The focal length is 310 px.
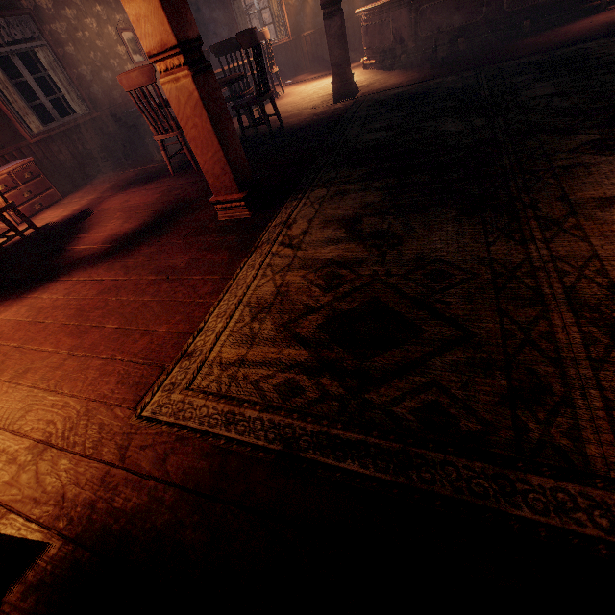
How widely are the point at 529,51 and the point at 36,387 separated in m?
6.72

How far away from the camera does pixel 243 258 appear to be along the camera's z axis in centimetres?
224

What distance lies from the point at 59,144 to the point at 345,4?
24.9 feet

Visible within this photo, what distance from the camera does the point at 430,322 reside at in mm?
1364

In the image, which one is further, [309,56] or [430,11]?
[309,56]

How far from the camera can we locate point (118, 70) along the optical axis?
6.82 metres

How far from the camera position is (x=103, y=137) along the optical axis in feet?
21.4

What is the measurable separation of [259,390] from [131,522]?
2.06 ft

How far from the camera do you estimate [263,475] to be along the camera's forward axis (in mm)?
1101

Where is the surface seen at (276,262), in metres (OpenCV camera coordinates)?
(-0.21, -0.29, 2.03)

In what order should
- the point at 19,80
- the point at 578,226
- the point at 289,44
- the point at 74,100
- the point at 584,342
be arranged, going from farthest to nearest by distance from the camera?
the point at 289,44 > the point at 74,100 > the point at 19,80 > the point at 578,226 > the point at 584,342

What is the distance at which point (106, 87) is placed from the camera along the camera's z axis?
6.57m

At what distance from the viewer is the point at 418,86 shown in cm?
438

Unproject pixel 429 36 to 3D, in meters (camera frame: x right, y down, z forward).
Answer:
(2.27, -5.07, 5.74)

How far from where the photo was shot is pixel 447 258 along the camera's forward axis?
1.64m

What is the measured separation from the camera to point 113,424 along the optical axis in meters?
1.45

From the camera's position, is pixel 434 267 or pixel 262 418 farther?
pixel 434 267

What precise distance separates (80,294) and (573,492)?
10.3 feet

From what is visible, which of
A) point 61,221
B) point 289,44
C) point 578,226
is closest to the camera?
point 578,226

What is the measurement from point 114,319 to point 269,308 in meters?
1.17

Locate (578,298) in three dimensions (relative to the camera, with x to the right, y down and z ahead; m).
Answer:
(1.11, -0.04, 1.26)

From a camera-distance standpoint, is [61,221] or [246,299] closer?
[246,299]

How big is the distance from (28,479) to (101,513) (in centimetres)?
49
